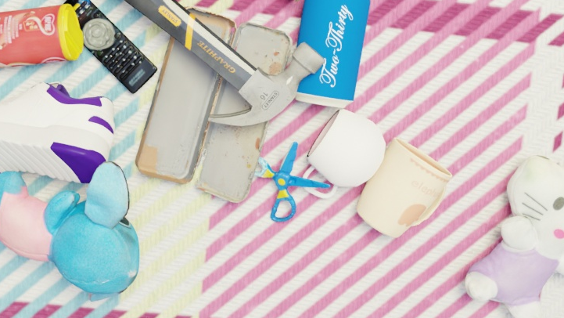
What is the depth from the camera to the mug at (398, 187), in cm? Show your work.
Edges: (426, 154), (380, 232)
Real size parallel to the image plane ≈ 11.3 cm
Size in the image = √((426 − 380)² + (232 − 154)²) = 91 px
Focal length ≈ 720 px
Distance = focal length × real size / size in the image = 720 × 11.3 / 91 = 89.4 cm
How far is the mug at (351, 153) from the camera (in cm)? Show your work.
Edges: (370, 120), (327, 181)
Real size parallel to the image plane ≈ 9.2 cm
Size in the image = √((370 − 327)² + (181 − 120)²) = 75 px
Distance = focal length × real size / size in the image = 720 × 9.2 / 75 = 88.3 cm
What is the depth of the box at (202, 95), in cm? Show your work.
Edges: (249, 23), (198, 189)
Real size parallel to the image plane ≈ 21.2 cm
Size in the image = √((249 − 198)² + (189 − 23)²) = 174 px
Distance = focal length × real size / size in the image = 720 × 21.2 / 174 = 87.7 cm
